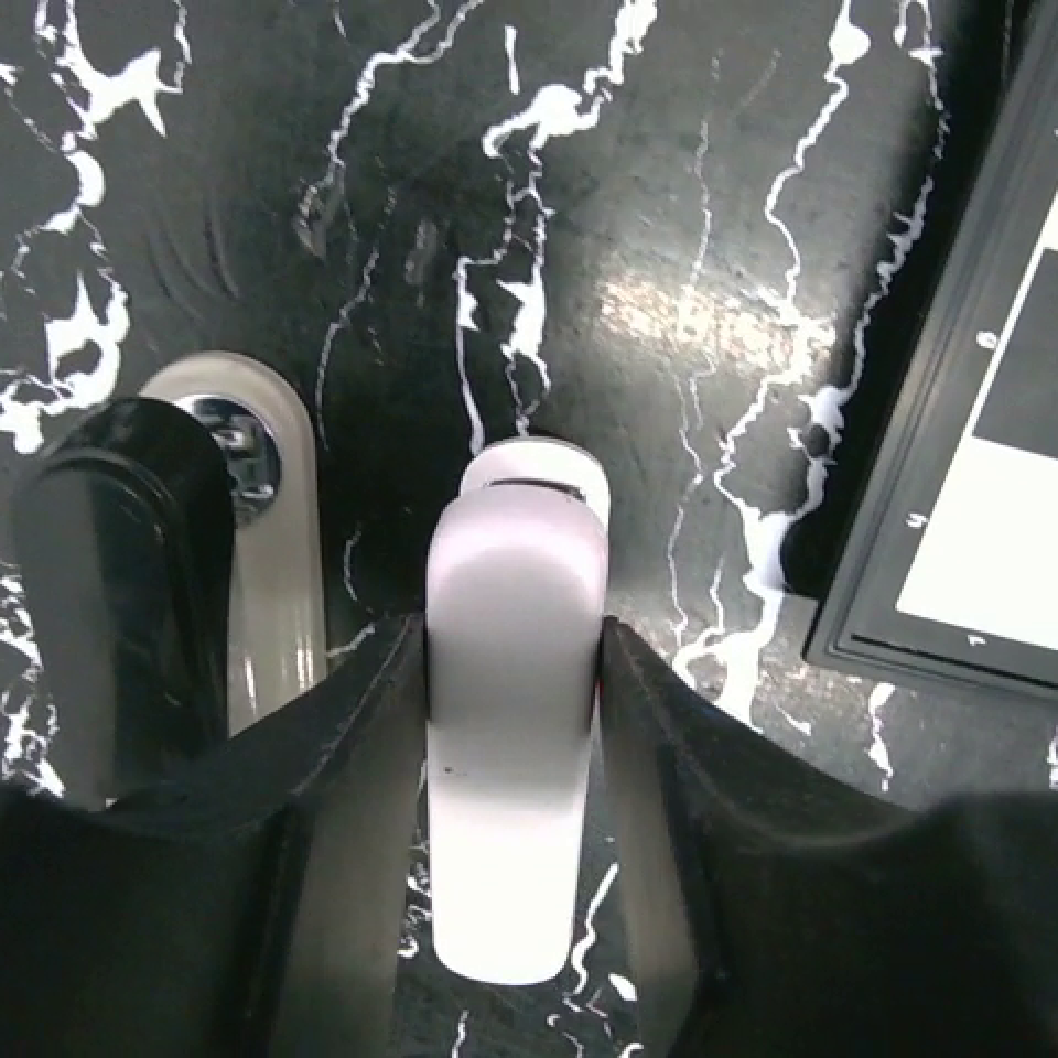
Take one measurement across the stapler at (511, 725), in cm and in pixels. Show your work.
True size ≈ 10.7 cm
Opposite edges: (503, 984), (521, 440)
Size in pixels = √((521 − 503)² + (984 − 440)²) = 544 px
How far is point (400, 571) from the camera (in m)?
0.192
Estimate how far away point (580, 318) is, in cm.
17.7
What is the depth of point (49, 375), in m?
0.180
